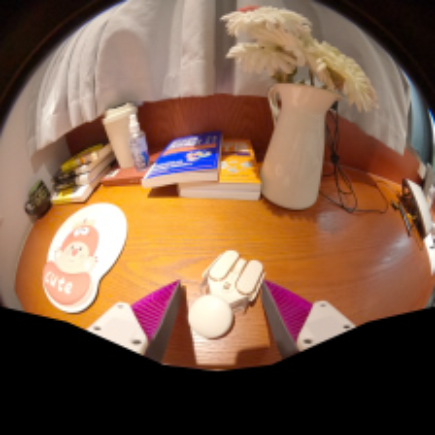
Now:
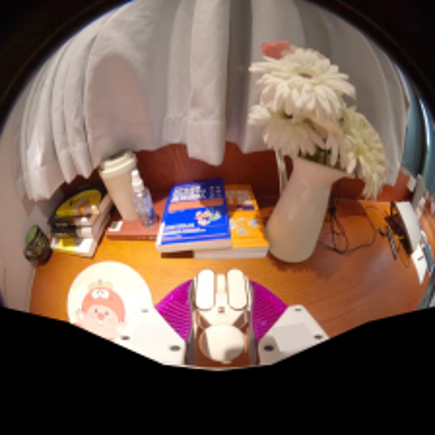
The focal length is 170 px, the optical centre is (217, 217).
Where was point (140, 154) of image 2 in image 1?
[142, 108]
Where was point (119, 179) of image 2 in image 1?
[118, 124]
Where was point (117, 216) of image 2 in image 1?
[116, 166]
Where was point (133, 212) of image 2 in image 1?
[129, 158]
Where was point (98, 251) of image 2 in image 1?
[91, 197]
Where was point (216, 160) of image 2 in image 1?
[202, 91]
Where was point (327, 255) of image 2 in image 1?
[332, 210]
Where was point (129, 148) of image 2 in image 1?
[131, 101]
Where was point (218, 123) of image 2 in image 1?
[202, 61]
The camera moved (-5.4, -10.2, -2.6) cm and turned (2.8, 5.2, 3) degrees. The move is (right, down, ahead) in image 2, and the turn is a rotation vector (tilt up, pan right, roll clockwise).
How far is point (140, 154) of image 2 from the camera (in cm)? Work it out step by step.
Same point in image 1: (142, 108)
Lens distortion: too large to triangulate
Depth by eye ≈ 38.7 cm
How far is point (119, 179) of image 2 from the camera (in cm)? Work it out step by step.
Same point in image 1: (118, 124)
Lens distortion: too large to triangulate
Depth by eye ≈ 29.9 cm
